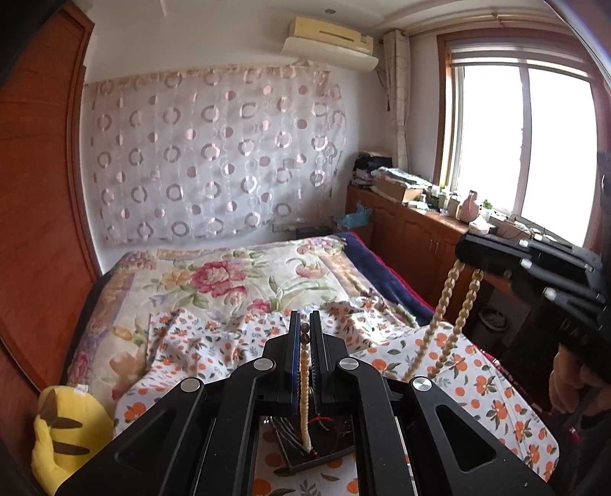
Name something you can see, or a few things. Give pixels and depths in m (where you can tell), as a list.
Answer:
- dark jewelry box (325, 443): 0.233 m
- bed (244, 279): 1.077 m
- tan bead necklace (304, 393)

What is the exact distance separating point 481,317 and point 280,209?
74.18 inches

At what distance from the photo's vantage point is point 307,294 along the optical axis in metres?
1.003

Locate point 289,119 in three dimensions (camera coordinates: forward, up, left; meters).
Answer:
(1.746, 1.195, 0.131)

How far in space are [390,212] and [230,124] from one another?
1.479 meters

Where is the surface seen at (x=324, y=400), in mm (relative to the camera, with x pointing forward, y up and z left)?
(66, -45, -6)

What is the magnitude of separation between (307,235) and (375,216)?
2.168 feet

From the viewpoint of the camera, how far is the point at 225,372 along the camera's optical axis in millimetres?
579

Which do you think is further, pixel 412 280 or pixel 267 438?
pixel 412 280

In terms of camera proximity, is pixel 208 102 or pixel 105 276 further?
pixel 208 102

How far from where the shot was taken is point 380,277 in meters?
1.144

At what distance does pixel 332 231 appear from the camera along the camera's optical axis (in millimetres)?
2231

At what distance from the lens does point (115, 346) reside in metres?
0.537

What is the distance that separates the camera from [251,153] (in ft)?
5.848

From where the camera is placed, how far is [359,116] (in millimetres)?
1936

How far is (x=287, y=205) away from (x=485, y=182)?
1744mm

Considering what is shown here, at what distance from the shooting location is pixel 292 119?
1.750 metres

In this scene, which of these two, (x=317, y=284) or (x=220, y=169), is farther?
(x=220, y=169)
